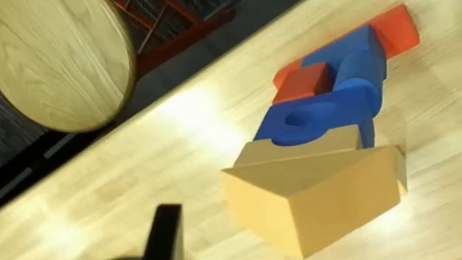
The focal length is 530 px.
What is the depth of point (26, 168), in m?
1.63
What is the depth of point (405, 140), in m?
0.61
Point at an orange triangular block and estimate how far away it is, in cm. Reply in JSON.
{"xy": [304, 200], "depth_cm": 27.1}
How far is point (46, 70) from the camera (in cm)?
106.2
